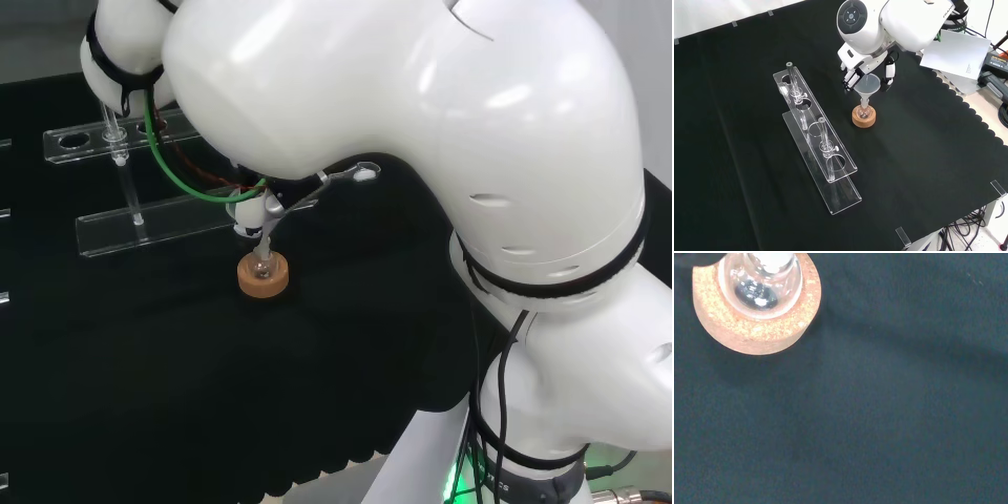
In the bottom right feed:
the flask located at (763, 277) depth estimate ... 21.6 centimetres
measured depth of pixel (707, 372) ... 24.0 centimetres
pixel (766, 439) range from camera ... 24.1 centimetres
